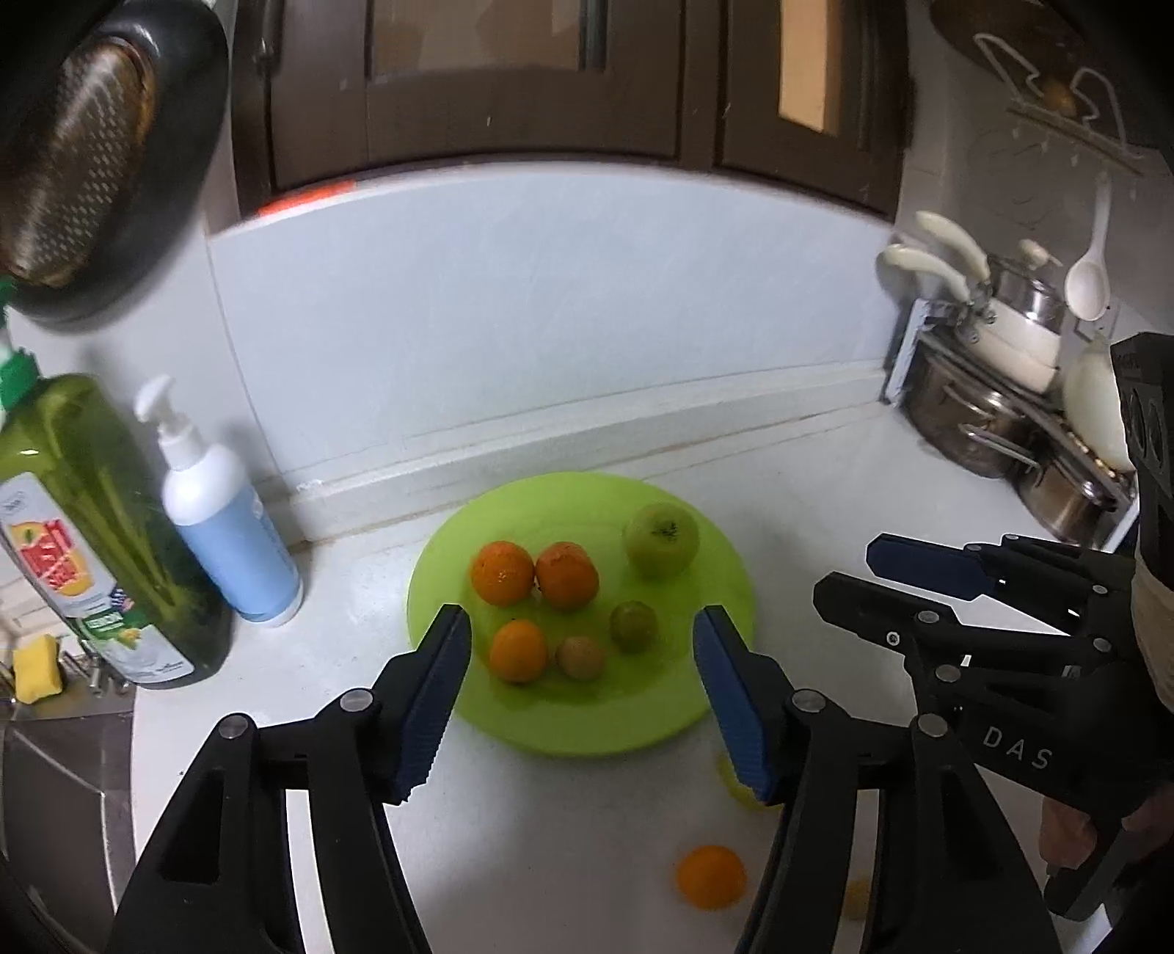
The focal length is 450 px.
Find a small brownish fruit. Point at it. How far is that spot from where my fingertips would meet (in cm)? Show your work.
Where the fingertips would meet: at (580, 615), depth ≈ 13.1 cm
Small brownish fruit: at (580, 658), depth ≈ 23.4 cm
Ahead = object depth - fingertip depth = 23.4 - 13.1 = 10.3 cm
Right of the fingertips ≈ 0.0 cm
Down from the fingertips ≈ 5.2 cm
Distance = sqrt(ahead^2 + right^2 + down^2) = sqrt(10.3^2 + 0.0^2 + 5.2^2) = 11.5 cm
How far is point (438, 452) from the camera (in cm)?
34.0
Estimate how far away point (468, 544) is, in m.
0.308
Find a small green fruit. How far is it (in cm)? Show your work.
Pixel: (632, 624)
Opposite edges: (610, 627), (658, 627)
Size in pixels = 658 - 610 = 48 px
Actual size ≈ 2.9 cm
Distance from the camera = focal length * actual size / size in pixels = 450 * 2.9 / 48 = 27.2 cm
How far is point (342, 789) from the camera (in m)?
0.052
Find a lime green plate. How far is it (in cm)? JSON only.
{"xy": [660, 734], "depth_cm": 20.9}
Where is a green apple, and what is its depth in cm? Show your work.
Pixel: (660, 539)
Opposite edges: (653, 503), (671, 577)
Size in pixels = sqrt((671 - 653)^2 + (577 - 503)^2) = 76 px
Actual size ≈ 4.9 cm
Distance from the camera = focal length * actual size / size in pixels = 450 * 4.9 / 76 = 29.0 cm
